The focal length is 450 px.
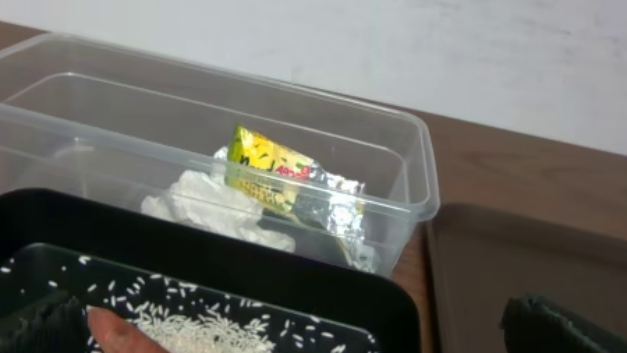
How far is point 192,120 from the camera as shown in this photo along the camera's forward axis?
0.394m

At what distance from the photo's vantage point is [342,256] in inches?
11.82

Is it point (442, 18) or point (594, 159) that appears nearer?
point (442, 18)

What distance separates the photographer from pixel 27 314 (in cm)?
8.0

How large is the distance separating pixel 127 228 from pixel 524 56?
50.8cm

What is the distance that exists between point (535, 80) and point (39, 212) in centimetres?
56.7

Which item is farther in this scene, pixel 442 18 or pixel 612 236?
pixel 442 18

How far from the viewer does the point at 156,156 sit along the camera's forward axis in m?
0.264

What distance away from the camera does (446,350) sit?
29.5 cm

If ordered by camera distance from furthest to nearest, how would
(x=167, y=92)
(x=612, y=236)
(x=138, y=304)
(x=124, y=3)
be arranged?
(x=124, y=3), (x=612, y=236), (x=167, y=92), (x=138, y=304)

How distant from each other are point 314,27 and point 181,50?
0.185m

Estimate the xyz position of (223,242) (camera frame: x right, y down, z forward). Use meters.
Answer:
(-0.057, 0.041, 0.283)

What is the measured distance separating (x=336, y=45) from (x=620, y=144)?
0.405m

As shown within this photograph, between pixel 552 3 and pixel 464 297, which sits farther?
pixel 552 3

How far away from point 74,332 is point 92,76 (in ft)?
1.121

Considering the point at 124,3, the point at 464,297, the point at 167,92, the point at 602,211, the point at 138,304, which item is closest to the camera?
the point at 138,304

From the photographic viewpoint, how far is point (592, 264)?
1.328ft

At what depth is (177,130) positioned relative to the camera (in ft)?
1.316

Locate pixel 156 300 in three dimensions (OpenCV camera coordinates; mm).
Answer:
(-98, 77, 282)

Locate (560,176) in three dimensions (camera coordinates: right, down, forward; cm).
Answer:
(28.7, 0.0, 53.7)

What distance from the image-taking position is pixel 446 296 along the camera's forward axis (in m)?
0.339

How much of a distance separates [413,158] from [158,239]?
0.186 m

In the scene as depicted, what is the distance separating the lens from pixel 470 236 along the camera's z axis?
1.329ft
